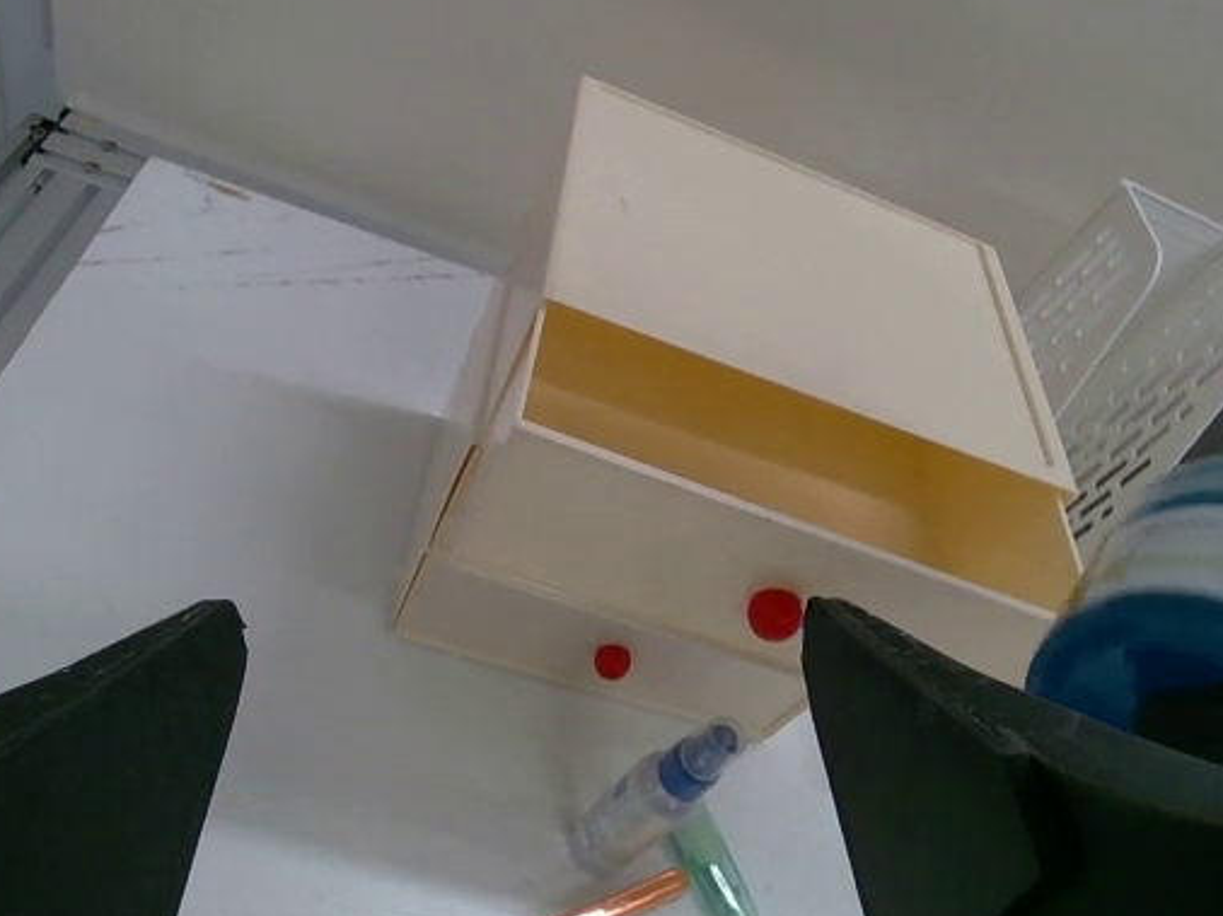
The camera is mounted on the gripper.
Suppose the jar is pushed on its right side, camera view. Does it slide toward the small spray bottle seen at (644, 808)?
yes
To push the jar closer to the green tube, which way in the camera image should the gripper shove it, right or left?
left
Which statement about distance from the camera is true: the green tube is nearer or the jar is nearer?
the jar is nearer
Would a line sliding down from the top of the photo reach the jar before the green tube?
yes
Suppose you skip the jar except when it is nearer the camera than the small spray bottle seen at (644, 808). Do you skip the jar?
no
